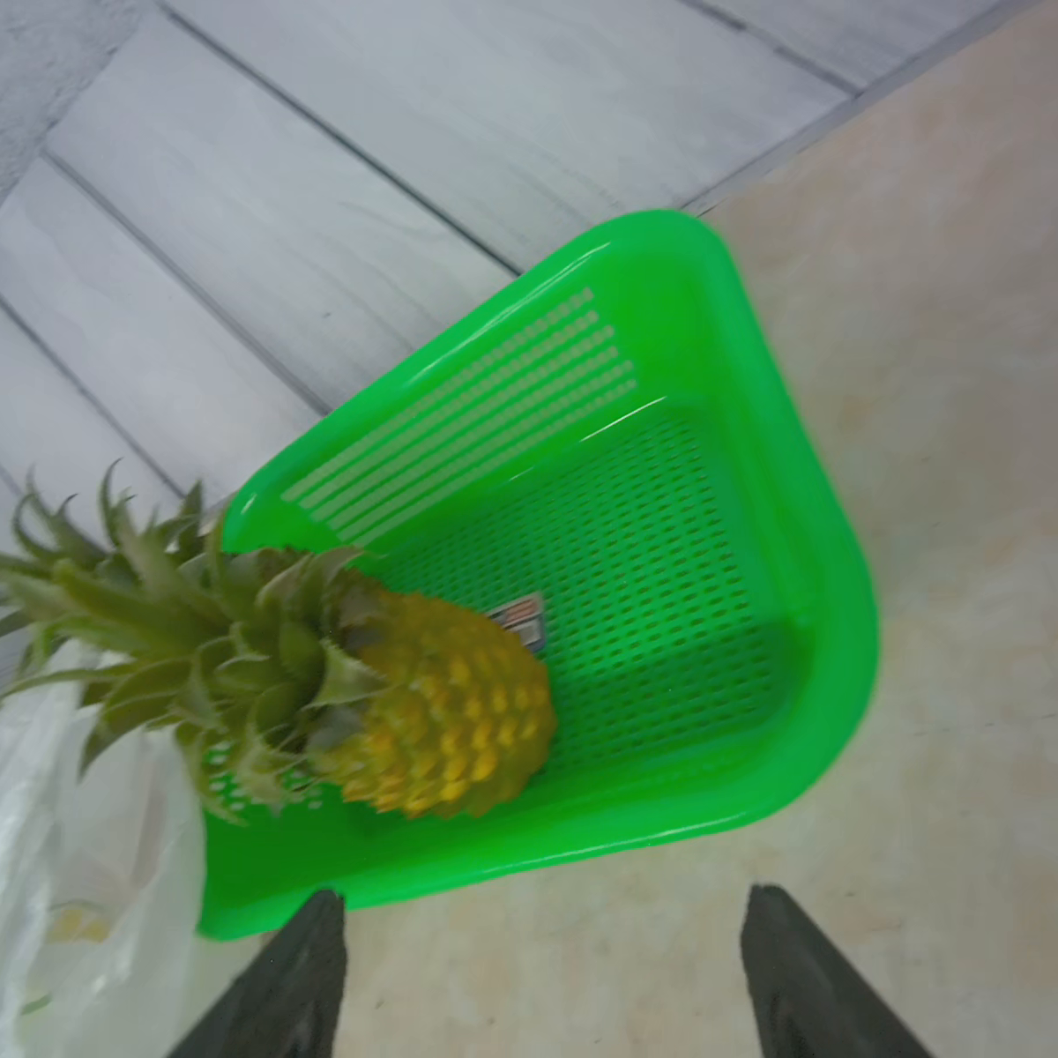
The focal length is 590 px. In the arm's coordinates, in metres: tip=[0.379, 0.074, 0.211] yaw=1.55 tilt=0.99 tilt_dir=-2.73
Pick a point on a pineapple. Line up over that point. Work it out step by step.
Pineapple: at (364, 689)
Going straight down, the gripper lands at: (802, 865)
Error right in the image ~ -0.105 m
Error up in the image ~ 0.051 m
Image right, in the arm's axes = (cos(yaw), sin(yaw)) = (cos(1.55), sin(1.55)) = (0.021, 1.000)
Image up, in the arm's axes = (-sin(yaw), cos(yaw)) = (-1.000, 0.021)
Move = error right * image right + error up * image up = -0.105 * (0.021, 1.000) + 0.051 * (-1.000, 0.021) = (-0.053, -0.104) m
New position = tip + move = (0.379, 0.074) + (-0.053, -0.104) = (0.326, -0.030) m
Distance to move = sqrt((-0.053)**2 + (-0.104)**2) = 0.117 m
Lined up before the move (within 0.02 m)? 0.117 >= 0.02, so no
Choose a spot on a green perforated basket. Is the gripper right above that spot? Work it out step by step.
Green perforated basket: at (576, 457)
Going straight down, the gripper lands at: (802, 865)
Error right in the image ~ -0.100 m
Error up in the image ~ 0.211 m
Image right, in the arm's axes = (cos(yaw), sin(yaw)) = (cos(1.55), sin(1.55)) = (0.021, 1.000)
Image up, in the arm's axes = (-sin(yaw), cos(yaw)) = (-1.000, 0.021)
Move = error right * image right + error up * image up = -0.100 * (0.021, 1.000) + 0.211 * (-1.000, 0.021) = (-0.213, -0.096) m
New position = tip + move = (0.379, 0.074) + (-0.213, -0.096) = (0.166, -0.022) m
Distance to move = sqrt((-0.213)**2 + (-0.096)**2) = 0.234 m
Lined up (within 0.02 m)? 0.234 >= 0.02, so no
